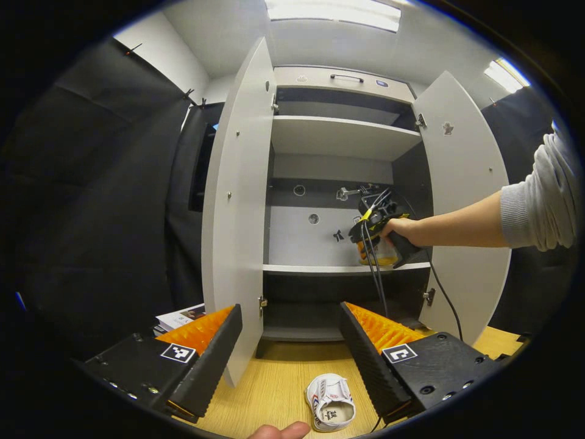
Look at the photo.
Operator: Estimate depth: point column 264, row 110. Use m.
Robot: 0.367 m
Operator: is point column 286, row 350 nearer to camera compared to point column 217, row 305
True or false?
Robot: false
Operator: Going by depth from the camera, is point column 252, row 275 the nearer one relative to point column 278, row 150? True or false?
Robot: true
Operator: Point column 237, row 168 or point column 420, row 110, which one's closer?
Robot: point column 237, row 168
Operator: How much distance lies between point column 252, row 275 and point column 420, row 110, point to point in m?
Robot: 0.709 m
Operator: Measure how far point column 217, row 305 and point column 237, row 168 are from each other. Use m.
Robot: 0.197 m
